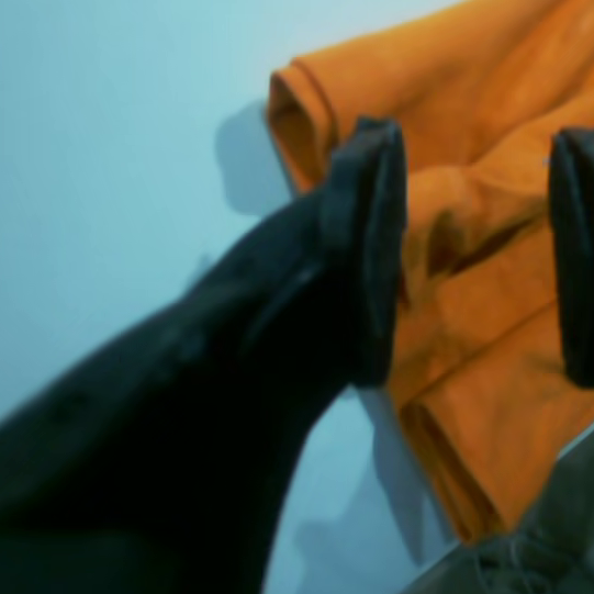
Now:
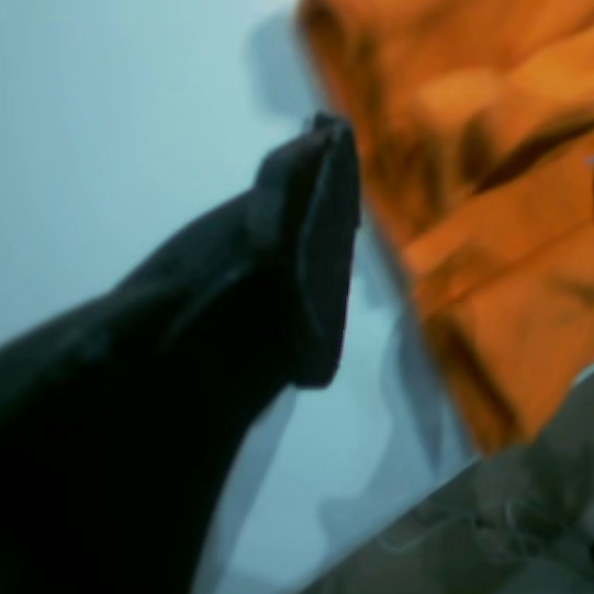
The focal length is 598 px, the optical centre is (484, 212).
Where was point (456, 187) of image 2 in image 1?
[431, 273]
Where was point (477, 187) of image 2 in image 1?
[451, 270]
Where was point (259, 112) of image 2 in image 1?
[222, 212]
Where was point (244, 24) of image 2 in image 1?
[204, 125]
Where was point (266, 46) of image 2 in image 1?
[231, 145]
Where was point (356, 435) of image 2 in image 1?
[332, 530]
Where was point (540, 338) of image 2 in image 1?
[523, 420]
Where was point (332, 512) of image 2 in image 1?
out of view
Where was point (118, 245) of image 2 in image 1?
hidden
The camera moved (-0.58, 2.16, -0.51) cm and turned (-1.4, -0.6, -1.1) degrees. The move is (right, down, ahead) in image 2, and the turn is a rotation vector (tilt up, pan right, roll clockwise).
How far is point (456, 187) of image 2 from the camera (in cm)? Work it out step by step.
Match in image 1: (431, 273)
Lens distortion: small
With the camera's turn undone = (431, 273) rotated by (1.4, 0.6, 1.1) degrees = (436, 257)
Shift in y = 257 - 187 = 70 px
Pixels from centre = 257 - 212 = 45 px
Depth = (focal length * move down - pixels from centre * move ahead) / shift = (598 * 2.16 - 45 * (-0.51)) / 70 = (1291.68 - (-22.95)) / 70 = 1314.63 / 70 = 18.8 cm
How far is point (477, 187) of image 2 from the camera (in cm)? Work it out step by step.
Match in image 1: (451, 270)
Lens distortion: small
With the camera's turn undone = (451, 270) rotated by (1.4, 0.6, 1.1) degrees = (456, 255)
Shift in y = 255 - 187 = 68 px
Pixels from centre = 255 - 212 = 43 px
Depth = (focal length * move down - pixels from centre * move ahead) / shift = (598 * 2.16 - 43 * (-0.51)) / 68 = (1291.68 - (-21.93)) / 68 = 1313.61 / 68 = 19.3 cm
